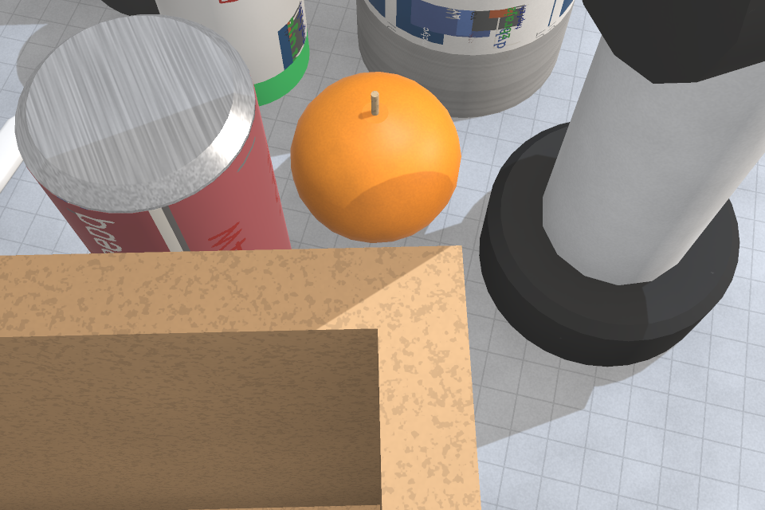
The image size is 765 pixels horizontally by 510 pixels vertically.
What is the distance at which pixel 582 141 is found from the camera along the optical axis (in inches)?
8.86

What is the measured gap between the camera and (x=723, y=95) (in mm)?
176

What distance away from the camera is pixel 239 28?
0.969 feet

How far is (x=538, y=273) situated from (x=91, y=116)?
151 millimetres

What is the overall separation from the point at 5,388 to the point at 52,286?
0.101 feet

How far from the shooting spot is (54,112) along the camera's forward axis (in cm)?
17.6

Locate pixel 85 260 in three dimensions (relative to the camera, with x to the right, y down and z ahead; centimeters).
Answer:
(-4.4, 0.1, 12.1)

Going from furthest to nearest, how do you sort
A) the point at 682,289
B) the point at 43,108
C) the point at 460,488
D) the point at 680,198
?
the point at 682,289, the point at 680,198, the point at 43,108, the point at 460,488

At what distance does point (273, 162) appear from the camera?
327mm

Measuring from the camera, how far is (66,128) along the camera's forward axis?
0.572ft

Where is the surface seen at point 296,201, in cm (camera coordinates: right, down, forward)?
(-3.4, -2.1, 32.0)

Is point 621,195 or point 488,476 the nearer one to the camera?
point 621,195

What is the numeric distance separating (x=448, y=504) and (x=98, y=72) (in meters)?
0.13

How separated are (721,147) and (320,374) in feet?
0.38

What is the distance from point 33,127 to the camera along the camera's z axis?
6.86 inches

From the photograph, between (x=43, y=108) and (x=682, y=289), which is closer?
(x=43, y=108)

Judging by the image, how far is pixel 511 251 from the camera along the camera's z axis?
10.70 inches

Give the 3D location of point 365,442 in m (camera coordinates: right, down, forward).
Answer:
(-0.004, 0.042, 0.183)

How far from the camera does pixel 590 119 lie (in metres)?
0.22

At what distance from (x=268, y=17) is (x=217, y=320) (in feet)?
0.67

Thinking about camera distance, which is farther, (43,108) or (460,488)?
(43,108)

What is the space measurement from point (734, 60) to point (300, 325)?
8.8 centimetres

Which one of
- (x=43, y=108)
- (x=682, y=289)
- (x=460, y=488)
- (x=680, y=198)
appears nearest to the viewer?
(x=460, y=488)
